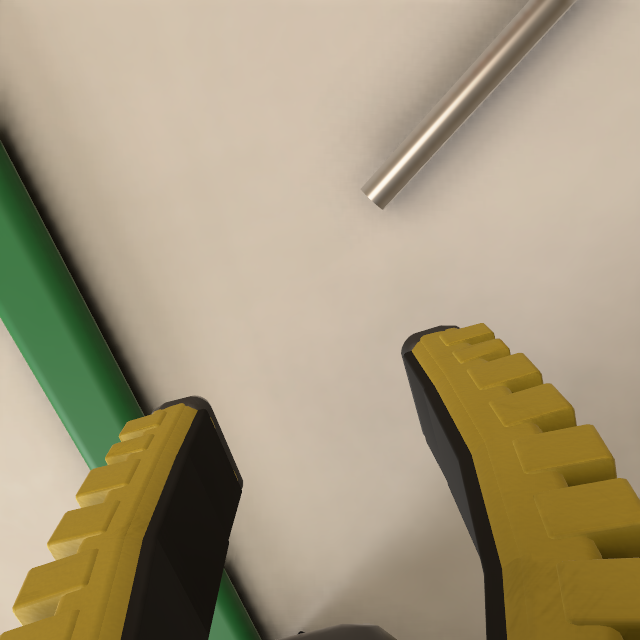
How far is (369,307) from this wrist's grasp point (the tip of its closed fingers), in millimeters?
126

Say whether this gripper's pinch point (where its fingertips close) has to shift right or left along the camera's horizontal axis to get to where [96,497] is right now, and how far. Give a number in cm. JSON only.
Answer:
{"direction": "left", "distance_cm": 4.3}

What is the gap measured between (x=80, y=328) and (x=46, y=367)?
2.3 cm

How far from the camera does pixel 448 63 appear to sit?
0.223m

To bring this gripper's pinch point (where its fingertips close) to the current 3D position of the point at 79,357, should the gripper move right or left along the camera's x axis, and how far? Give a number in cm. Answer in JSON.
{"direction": "left", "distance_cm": 10.0}

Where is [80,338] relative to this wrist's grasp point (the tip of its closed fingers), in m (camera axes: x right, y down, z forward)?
(-0.099, -0.017, 0.104)

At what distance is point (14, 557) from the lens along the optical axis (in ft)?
1.018

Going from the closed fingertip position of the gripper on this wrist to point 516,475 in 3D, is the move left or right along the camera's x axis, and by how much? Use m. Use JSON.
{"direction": "right", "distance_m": 0.029}

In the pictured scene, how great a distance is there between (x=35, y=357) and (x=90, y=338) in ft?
0.078

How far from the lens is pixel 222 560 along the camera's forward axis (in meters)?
0.125

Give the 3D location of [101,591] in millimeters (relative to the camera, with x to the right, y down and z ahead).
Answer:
(-33, 41, 89)

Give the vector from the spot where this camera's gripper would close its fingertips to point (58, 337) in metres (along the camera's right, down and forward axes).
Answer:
(-0.107, -0.018, 0.102)

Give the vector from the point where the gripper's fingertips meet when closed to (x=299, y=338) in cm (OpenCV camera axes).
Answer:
(-0.9, -1.7, 12.5)

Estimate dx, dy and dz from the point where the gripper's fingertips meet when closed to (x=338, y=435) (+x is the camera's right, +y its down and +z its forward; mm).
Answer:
(9, 31, 146)

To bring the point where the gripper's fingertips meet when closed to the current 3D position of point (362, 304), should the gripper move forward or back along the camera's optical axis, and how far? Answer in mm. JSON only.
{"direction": "forward", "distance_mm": 120}

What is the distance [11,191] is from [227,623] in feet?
0.767

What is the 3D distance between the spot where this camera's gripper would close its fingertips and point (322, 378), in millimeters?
133

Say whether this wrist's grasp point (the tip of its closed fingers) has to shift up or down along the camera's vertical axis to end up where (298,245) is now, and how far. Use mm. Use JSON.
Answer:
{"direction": "up", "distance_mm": 56}

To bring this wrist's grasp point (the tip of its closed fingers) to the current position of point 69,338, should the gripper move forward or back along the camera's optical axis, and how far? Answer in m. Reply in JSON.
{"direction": "forward", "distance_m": 0.103}

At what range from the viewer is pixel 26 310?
238 millimetres
